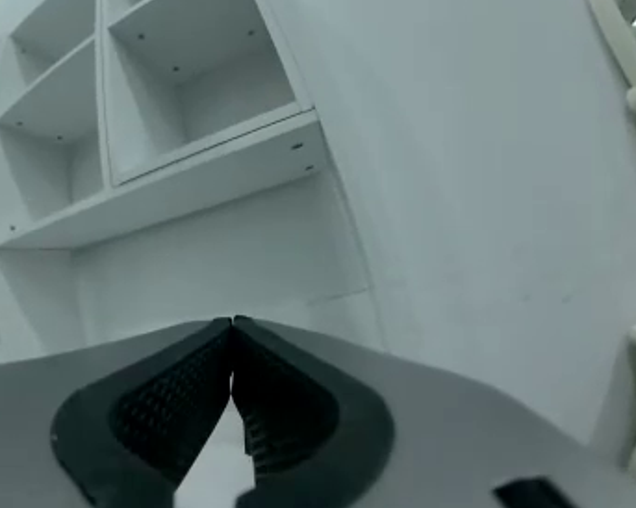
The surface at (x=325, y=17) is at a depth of 47.1 centimetres.
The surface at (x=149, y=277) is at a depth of 57.6 centimetres.
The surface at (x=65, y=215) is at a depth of 30.8 centimetres.
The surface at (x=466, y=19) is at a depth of 44.9 centimetres.
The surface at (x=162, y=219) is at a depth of 52.2 centimetres.
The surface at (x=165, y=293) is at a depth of 57.6 centimetres.
